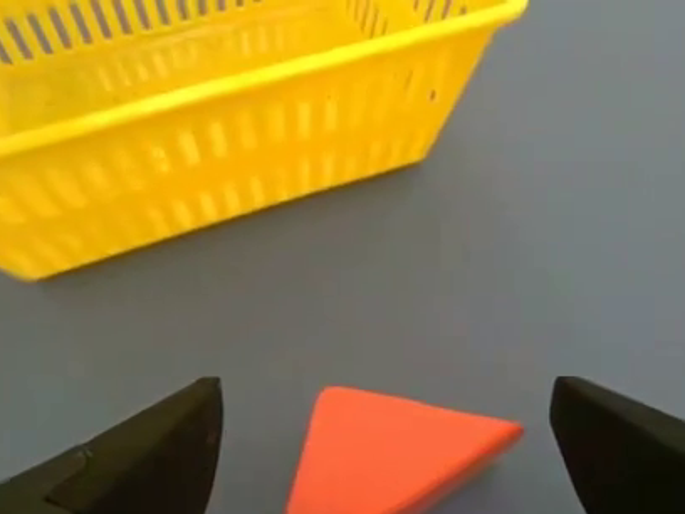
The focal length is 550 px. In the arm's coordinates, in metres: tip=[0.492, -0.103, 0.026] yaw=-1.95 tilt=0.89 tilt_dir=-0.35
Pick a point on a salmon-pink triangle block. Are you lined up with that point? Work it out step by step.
Salmon-pink triangle block: pixel (376, 479)
Spot straight below the gripper: (385, 399)
Gap right in the image ≈ -0.002 m
Gap up in the image ≈ -0.016 m
Image right, in the arm's axes = (cos(yaw), sin(yaw)) = (cos(-1.95), sin(-1.95)) = (-0.370, -0.929)
Image up, in the arm's axes = (-sin(yaw), cos(yaw)) = (0.929, -0.370)
Move = gap right * image right + gap up * image up = -0.002 * (-0.370, -0.929) + (-0.016) * (0.929, -0.370) = (-0.014, 0.008) m
Target = tip + move = (0.492, -0.103) + (-0.014, 0.008) = (0.478, -0.095) m
Distance to move = sqrt((-0.014)^2 + 0.008^2) = 0.016 m
Lined up (within 0.02 m)? 0.016 < 0.02, so yes
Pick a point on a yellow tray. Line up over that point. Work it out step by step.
Yellow tray: pixel (131, 116)
Spot straight below the gripper: (385, 399)
Gap right in the image ≈ -0.050 m
Gap up in the image ≈ 0.046 m
Image right, in the arm's axes = (cos(yaw), sin(yaw)) = (cos(-1.95), sin(-1.95)) = (-0.370, -0.929)
Image up, in the arm's axes = (-sin(yaw), cos(yaw)) = (0.929, -0.370)
Move = gap right * image right + gap up * image up = -0.050 * (-0.370, -0.929) + 0.046 * (0.929, -0.370) = (0.061, 0.029) m
Target = tip + move = (0.492, -0.103) + (0.061, 0.029) = (0.553, -0.074) m
Distance to move = sqrt(0.061^2 + 0.029^2) = 0.068 m
Lined up before moving (within 0.02 m)? 0.068 >= 0.02, so no
